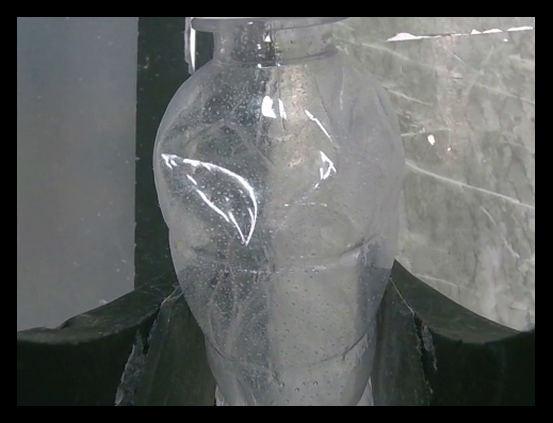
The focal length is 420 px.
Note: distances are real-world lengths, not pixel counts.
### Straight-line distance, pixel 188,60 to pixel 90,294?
22.3 centimeters

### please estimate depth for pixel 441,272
31.1 centimeters

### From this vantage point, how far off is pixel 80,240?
38.8 centimeters

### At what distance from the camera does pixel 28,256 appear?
40.2 centimeters

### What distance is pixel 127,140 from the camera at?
38.1 centimeters

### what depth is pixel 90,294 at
38.3 centimeters

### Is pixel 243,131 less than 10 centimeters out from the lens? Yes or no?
yes

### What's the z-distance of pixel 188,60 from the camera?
36.8 centimeters

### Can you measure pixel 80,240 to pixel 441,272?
31.0 centimeters

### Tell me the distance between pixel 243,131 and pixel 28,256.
39.8 centimeters

